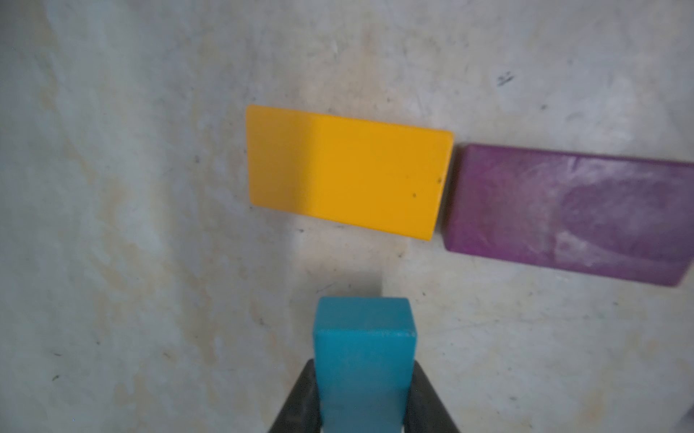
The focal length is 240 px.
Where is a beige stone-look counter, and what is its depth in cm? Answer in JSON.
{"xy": [150, 262], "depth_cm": 11.8}
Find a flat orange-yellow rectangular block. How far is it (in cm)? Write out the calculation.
Location: (346, 172)
Edges: (247, 158), (443, 186)
Size in the image = sqrt((443 - 247)**2 + (186 - 158)**2) = 198 px
Physical size ~ 5.9 cm
Distance from the camera = focal length * physical size / size in the image = 240 * 5.9 / 198 = 7.2 cm
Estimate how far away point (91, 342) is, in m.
0.151
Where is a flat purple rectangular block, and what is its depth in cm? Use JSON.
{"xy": [562, 213], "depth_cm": 6.3}
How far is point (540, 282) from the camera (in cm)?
8.2
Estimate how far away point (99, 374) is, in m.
0.160
